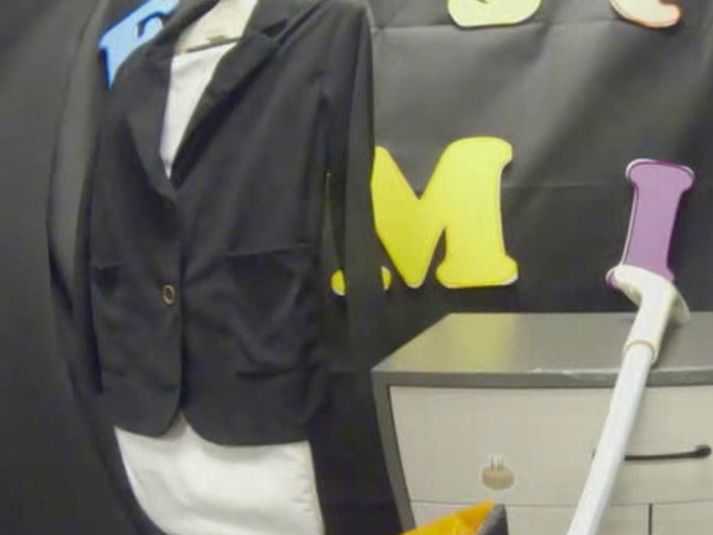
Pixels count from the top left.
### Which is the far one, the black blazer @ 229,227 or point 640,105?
point 640,105

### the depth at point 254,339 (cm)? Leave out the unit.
60.3

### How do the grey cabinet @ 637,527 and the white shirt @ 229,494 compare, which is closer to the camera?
grey cabinet

